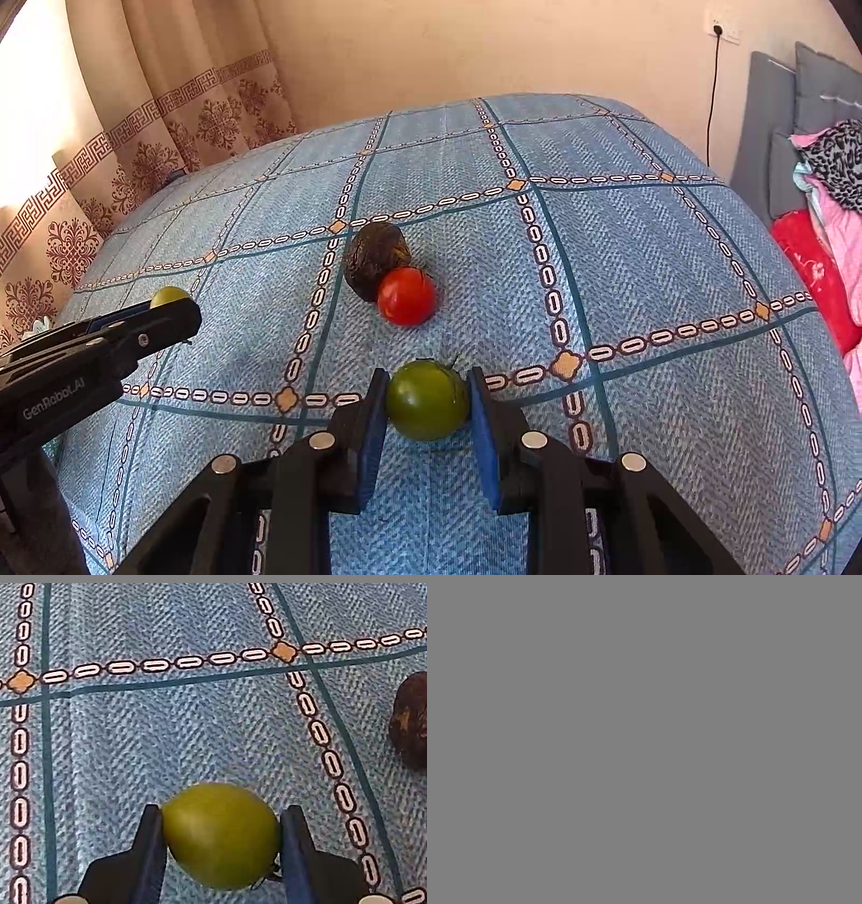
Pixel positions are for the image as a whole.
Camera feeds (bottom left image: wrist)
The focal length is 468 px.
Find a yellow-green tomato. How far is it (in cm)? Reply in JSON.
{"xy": [222, 835], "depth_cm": 10.6}
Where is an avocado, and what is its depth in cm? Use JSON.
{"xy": [424, 719], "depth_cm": 17.5}
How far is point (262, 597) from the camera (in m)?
0.252
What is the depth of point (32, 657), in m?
0.209
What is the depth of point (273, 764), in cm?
18.9
